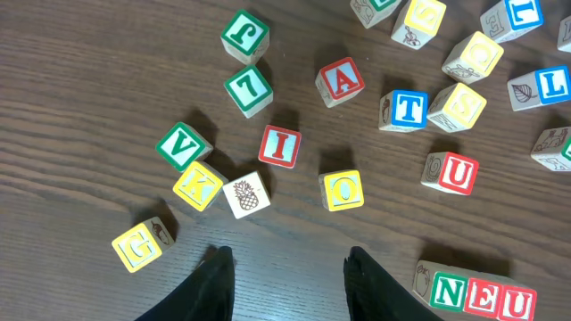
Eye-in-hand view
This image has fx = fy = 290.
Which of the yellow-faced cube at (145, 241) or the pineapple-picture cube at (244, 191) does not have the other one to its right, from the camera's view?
the pineapple-picture cube
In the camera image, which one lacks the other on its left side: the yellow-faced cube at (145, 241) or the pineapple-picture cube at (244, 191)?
the yellow-faced cube
